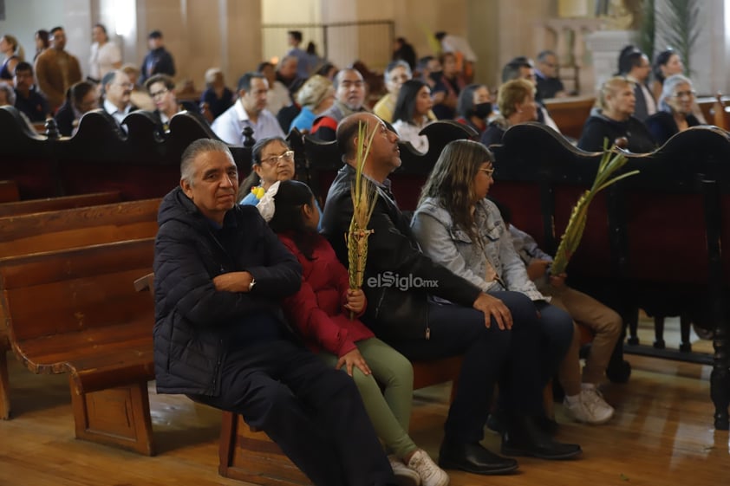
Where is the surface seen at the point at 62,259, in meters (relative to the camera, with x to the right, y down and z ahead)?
(-1.18, 0.06, 6.80)

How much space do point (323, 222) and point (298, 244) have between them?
1.18ft

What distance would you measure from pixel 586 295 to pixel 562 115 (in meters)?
7.95

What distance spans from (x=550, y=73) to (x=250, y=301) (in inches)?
483

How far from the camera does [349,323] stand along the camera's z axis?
20.1ft

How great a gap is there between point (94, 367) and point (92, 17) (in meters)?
16.7

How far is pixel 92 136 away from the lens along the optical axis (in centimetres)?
1007

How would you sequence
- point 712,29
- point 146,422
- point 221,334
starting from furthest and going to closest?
point 712,29 → point 146,422 → point 221,334

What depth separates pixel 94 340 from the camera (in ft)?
22.5

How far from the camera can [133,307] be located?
281 inches

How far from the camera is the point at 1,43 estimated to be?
20.4 metres

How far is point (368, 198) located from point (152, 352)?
108 cm

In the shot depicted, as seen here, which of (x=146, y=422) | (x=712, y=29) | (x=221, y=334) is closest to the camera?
(x=221, y=334)

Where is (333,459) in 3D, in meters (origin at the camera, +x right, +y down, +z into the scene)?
(-0.10, 0.69, 5.49)

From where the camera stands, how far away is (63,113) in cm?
1204

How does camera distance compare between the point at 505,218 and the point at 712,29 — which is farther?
the point at 712,29

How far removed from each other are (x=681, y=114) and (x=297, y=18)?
71.4ft

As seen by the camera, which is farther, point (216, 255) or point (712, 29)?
point (712, 29)

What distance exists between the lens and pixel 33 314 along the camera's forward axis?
6695 millimetres

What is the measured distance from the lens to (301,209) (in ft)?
20.2

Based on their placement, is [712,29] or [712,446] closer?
[712,446]

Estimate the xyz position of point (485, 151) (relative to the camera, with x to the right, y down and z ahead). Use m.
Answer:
(0.46, -0.35, 6.60)

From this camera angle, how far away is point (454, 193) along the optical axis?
6547 mm
